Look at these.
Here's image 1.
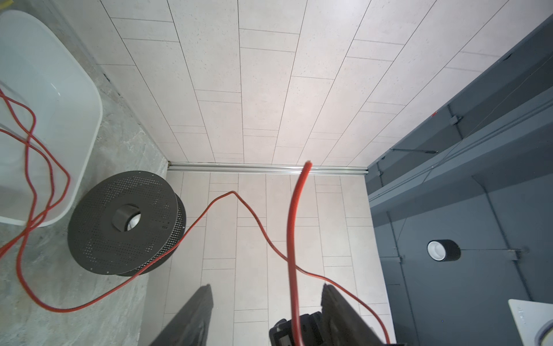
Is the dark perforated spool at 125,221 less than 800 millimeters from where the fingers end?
Yep
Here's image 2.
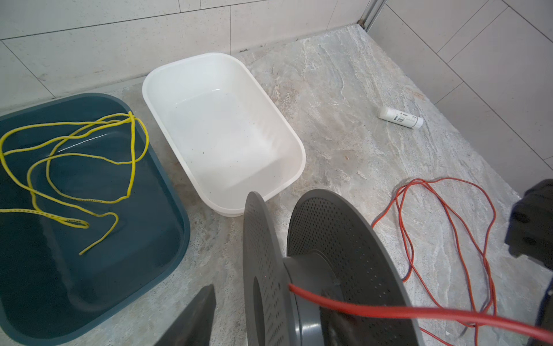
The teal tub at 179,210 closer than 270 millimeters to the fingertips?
Yep
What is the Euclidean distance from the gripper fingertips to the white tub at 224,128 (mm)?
297 millimeters
